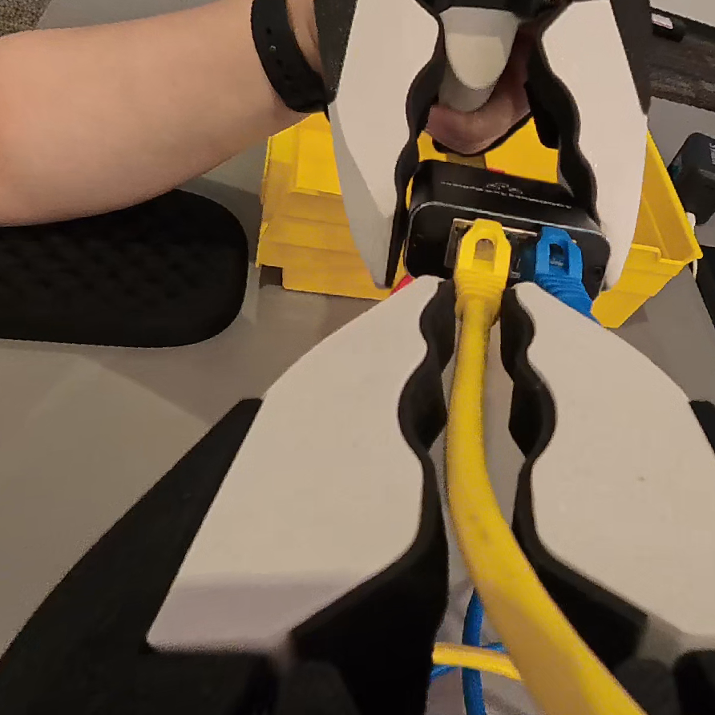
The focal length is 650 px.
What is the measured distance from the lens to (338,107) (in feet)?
0.618

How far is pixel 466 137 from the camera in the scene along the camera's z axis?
25.5cm

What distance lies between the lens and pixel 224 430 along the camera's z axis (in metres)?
0.096

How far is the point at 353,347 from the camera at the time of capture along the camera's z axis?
10.9 centimetres

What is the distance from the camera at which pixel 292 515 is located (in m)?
0.081
